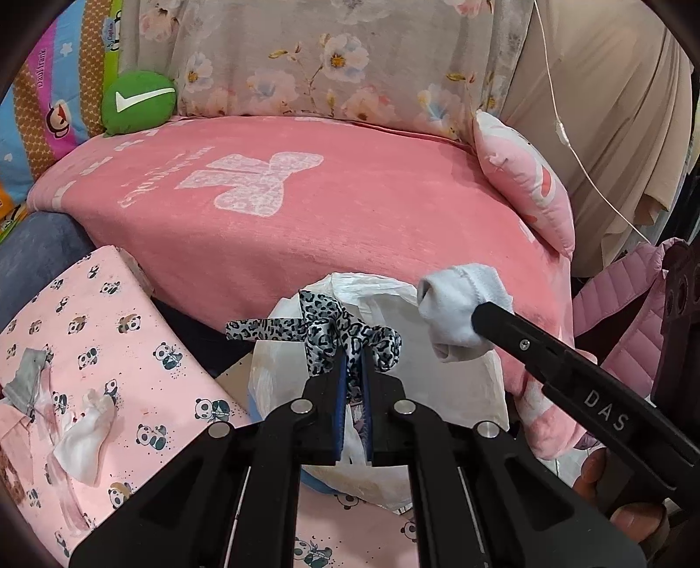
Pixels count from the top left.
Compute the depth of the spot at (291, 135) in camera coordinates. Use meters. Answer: 0.610
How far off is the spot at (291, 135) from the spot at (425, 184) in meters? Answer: 0.378
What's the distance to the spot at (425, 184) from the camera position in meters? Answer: 0.500
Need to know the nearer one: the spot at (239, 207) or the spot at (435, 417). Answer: spot at (435, 417)
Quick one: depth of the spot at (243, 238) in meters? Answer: 0.323
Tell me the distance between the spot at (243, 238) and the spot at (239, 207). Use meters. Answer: 0.056
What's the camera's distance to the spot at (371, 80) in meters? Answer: 0.656
